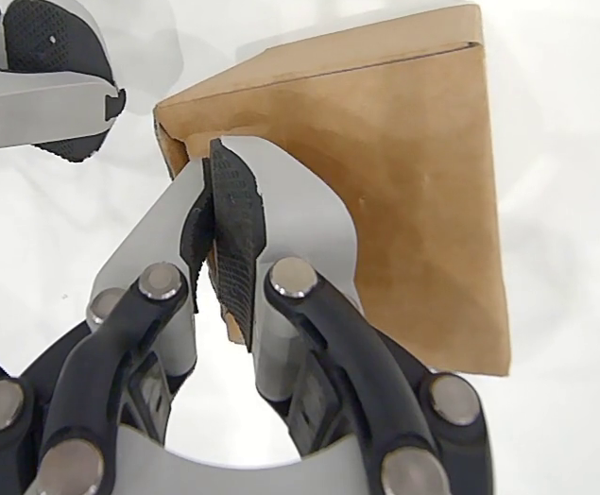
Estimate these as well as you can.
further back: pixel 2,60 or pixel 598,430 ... Pixel 598,430.
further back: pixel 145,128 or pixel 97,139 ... Pixel 145,128.
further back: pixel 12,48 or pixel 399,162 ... Pixel 12,48.
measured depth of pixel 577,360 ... 21.8 centimeters.
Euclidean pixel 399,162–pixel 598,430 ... 20.2 centimeters.
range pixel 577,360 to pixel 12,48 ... 26.1 centimeters.
